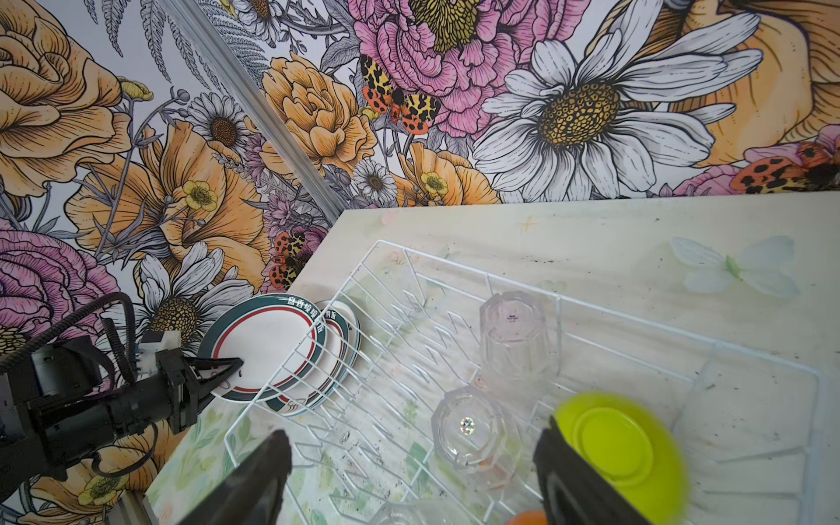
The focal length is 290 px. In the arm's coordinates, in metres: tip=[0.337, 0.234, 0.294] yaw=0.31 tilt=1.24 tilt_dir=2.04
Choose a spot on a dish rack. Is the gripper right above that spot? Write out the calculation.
Dish rack: at (739, 403)
Spot straight below the gripper: (534, 524)
Offset right in the picture: about 0.205 m
Offset up in the picture: about 0.074 m
Picture right, in the arm's axes = (cos(yaw), sin(yaw)) = (cos(0.31), sin(0.31)) = (0.952, 0.305)
Picture up, in the arm's axes = (-sin(yaw), cos(yaw)) = (-0.305, 0.952)
Move = offset right * picture right + offset up * picture up = 0.205 * (0.952, 0.305) + 0.074 * (-0.305, 0.952) = (0.173, 0.133) m
New position = tip + move = (0.337, 0.234) + (0.173, 0.133) = (0.510, 0.367) m
Length of the move = sqrt(0.173^2 + 0.133^2) = 0.218 m
Lined up (within 0.02 m)? 0.218 >= 0.02, so no
